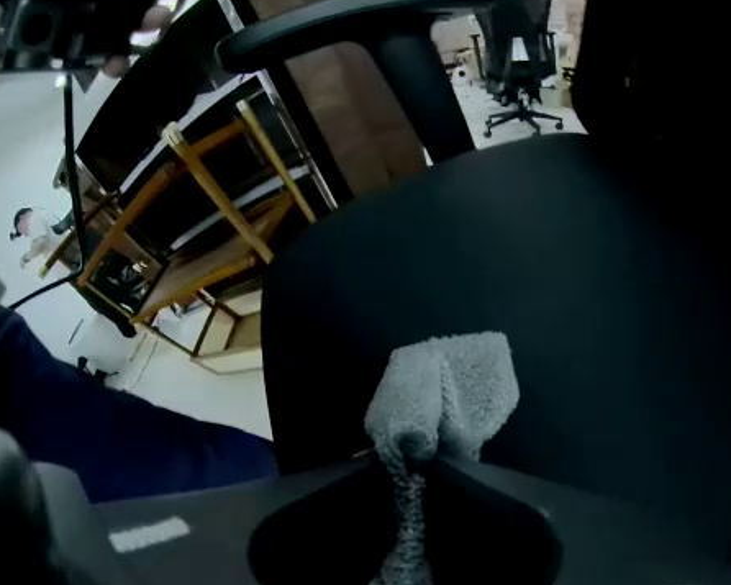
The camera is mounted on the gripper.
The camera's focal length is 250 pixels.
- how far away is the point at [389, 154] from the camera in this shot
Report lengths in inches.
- 28.0 in
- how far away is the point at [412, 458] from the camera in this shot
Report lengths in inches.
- 3.2 in
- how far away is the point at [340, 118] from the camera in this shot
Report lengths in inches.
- 24.1 in
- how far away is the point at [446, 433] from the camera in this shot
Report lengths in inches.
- 3.5 in
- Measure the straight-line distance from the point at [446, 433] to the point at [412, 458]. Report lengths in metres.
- 0.019 m
